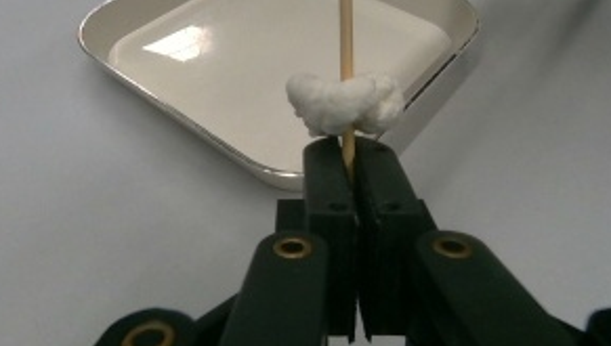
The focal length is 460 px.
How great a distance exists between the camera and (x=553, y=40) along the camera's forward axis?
0.239 metres

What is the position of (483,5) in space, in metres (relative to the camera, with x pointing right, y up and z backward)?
(0.103, 0.097, -0.259)

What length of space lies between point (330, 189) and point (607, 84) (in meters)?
0.198

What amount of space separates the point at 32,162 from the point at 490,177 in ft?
0.593

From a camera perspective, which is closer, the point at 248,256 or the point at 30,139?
the point at 248,256

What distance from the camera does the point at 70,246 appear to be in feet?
0.510

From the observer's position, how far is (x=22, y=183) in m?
0.171

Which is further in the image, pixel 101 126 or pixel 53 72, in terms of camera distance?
pixel 53 72

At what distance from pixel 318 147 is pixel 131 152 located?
0.357ft

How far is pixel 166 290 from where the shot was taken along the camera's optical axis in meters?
0.148

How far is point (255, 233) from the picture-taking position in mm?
161

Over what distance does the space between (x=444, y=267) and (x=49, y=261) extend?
137 millimetres

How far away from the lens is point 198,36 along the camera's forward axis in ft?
0.746

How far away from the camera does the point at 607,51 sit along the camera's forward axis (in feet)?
0.768

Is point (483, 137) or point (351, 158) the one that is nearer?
point (351, 158)

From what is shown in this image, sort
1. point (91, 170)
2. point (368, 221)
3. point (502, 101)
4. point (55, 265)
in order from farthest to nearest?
point (502, 101) > point (91, 170) > point (55, 265) > point (368, 221)

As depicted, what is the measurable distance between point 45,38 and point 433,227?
0.227 metres

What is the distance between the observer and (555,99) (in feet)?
0.691

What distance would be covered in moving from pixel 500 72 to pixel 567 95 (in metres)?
0.031

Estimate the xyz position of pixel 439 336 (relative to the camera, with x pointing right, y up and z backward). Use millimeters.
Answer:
(19, -23, -66)

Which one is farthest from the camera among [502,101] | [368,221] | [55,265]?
[502,101]

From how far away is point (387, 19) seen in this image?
0.794 ft

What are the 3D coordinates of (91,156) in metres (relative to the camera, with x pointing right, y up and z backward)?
(-0.086, 0.007, -0.180)
